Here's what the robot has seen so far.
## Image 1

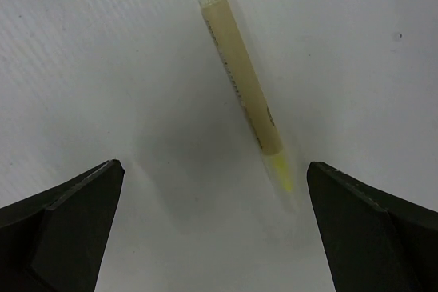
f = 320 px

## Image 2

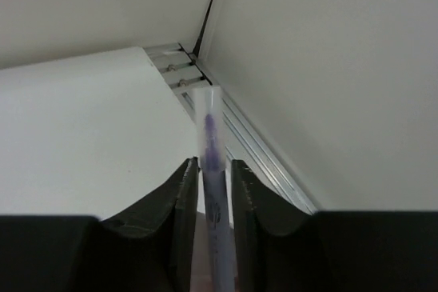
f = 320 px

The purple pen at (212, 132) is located 16mm from the end effector's fingertips.
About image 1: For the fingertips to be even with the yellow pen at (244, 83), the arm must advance 28mm.
